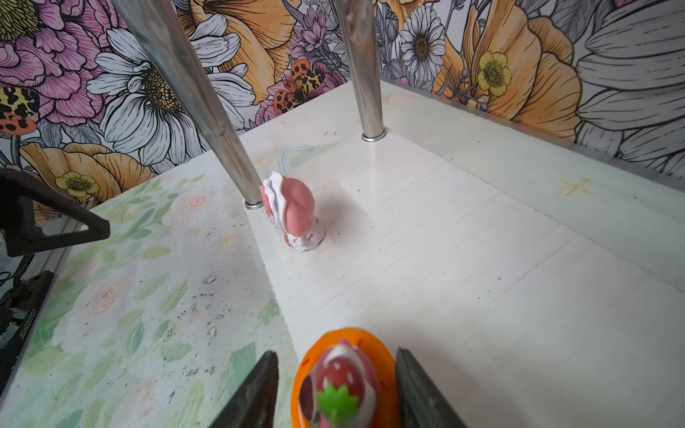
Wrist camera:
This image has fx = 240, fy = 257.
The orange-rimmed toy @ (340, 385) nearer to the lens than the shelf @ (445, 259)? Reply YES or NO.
YES
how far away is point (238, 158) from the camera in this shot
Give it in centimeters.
approx. 23.2 cm
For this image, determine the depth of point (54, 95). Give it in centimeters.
approx. 43.7 cm
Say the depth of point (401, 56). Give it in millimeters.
approx. 537 mm
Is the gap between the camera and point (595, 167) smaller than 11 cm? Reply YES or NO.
NO
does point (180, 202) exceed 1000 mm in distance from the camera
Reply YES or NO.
NO
